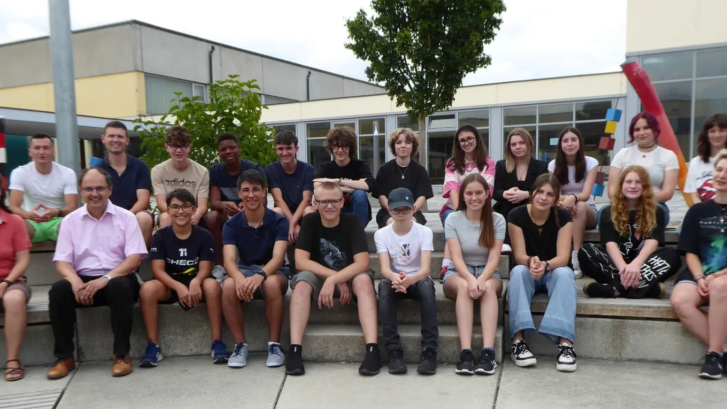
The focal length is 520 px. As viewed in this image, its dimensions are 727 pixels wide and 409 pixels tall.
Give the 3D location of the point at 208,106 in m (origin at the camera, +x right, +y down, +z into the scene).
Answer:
(-1.65, -1.04, 5.53)

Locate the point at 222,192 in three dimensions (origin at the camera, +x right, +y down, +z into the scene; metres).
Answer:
(-1.34, -0.12, 4.91)

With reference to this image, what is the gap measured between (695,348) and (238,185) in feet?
11.2

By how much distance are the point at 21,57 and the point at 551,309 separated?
3017 cm

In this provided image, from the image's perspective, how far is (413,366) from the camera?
145 inches

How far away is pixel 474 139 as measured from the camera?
4.77 m

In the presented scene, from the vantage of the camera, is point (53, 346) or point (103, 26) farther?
point (103, 26)

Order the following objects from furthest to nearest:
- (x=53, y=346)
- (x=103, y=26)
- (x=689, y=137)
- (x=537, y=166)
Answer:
1. (x=103, y=26)
2. (x=689, y=137)
3. (x=537, y=166)
4. (x=53, y=346)

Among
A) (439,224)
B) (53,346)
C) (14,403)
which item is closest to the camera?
(14,403)

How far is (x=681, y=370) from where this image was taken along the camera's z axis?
136 inches

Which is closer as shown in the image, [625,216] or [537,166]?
[625,216]

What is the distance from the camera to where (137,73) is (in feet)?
74.1

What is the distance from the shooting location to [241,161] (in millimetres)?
4977

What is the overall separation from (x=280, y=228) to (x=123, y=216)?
1.18m

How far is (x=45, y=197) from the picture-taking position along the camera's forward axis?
14.8ft

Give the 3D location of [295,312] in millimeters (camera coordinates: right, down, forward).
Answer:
(-482, 763, 3700)

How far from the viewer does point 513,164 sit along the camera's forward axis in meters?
4.70

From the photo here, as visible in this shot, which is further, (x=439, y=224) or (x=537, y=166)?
(x=439, y=224)

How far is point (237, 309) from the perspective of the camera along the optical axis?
12.6ft

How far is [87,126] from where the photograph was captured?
55.2ft

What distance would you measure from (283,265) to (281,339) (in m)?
0.58

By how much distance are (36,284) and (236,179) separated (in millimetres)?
1963

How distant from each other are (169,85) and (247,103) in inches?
807
